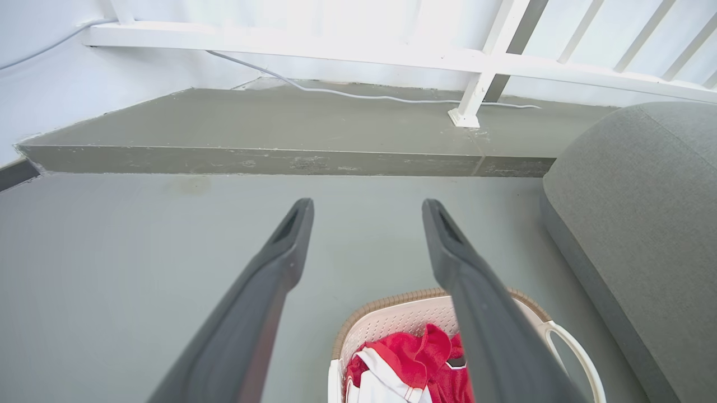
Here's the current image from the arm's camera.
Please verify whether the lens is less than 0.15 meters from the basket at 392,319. no
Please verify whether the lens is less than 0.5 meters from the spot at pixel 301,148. no
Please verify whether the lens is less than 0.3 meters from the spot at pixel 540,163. no
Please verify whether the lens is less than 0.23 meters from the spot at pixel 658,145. no
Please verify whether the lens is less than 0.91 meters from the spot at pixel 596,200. yes
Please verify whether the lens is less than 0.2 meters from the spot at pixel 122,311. no
